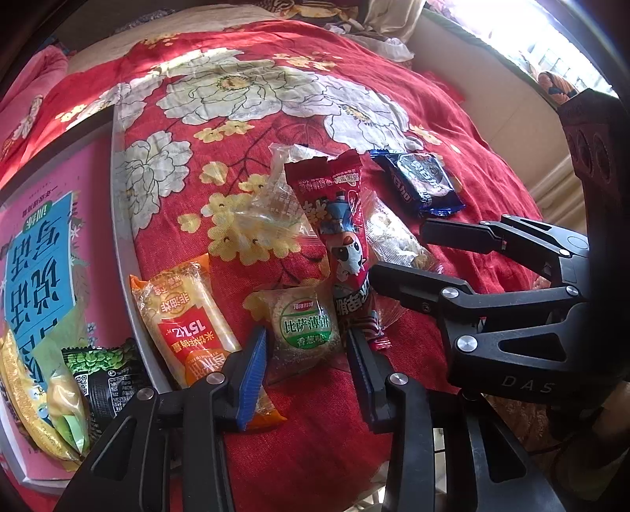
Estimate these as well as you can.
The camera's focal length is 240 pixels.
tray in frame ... yep
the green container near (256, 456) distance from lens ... not in frame
